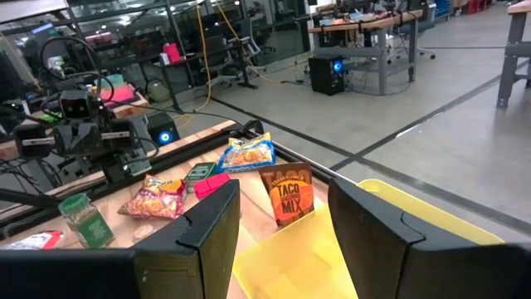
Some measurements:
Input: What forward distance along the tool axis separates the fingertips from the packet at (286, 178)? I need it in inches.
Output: The packet at (286, 178): 10.8 in.
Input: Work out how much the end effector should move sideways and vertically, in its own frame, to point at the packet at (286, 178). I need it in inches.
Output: Move the gripper 0.9 in right and 5.2 in down.
